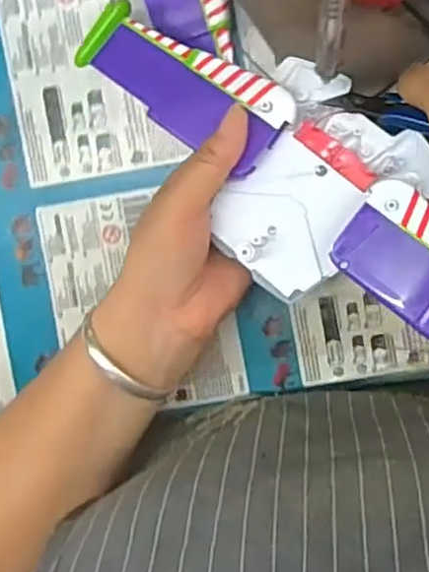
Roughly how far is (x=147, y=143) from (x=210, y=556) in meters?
0.23

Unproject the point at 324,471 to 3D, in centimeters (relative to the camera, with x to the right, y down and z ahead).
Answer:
(4.8, 7.6, 28.8)

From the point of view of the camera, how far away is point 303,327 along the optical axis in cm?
39.9

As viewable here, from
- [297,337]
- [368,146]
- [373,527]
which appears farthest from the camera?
[297,337]

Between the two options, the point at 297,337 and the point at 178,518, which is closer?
the point at 178,518

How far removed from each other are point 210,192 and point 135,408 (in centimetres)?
12.1

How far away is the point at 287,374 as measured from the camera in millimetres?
407

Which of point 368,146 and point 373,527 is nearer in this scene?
point 373,527

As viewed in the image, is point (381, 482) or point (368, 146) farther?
point (368, 146)

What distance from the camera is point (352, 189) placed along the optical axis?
32.6 centimetres

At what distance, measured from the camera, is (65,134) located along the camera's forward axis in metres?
0.41

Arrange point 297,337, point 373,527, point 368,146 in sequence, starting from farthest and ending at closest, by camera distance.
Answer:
point 297,337, point 368,146, point 373,527

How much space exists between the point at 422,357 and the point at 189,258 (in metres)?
0.16

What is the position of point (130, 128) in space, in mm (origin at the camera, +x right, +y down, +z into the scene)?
(-49, -96, 397)

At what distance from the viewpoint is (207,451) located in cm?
31.6

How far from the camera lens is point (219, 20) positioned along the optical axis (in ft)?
1.17

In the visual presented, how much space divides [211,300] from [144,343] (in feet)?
0.13

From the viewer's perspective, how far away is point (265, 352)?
0.41 metres

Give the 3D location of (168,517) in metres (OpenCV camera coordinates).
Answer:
(-0.016, 0.089, 0.284)

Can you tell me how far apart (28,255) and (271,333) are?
15.6 centimetres

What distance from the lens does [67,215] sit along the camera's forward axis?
41.5cm

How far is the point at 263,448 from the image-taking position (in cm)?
31.1
